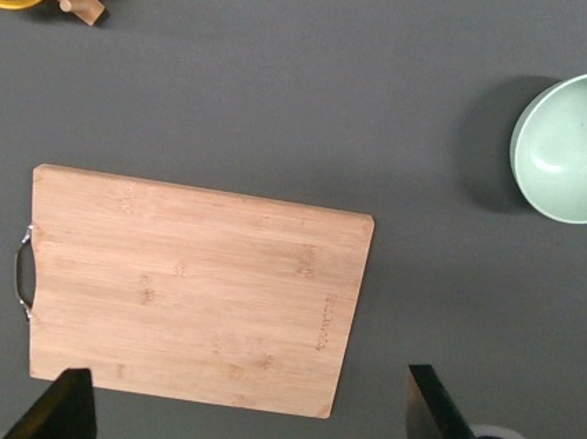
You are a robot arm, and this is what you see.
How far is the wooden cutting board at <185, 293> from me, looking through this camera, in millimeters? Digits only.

548

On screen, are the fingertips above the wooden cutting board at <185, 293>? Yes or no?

no

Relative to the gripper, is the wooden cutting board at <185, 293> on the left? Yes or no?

yes

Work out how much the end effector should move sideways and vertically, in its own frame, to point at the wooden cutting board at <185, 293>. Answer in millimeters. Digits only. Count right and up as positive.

-93, -68

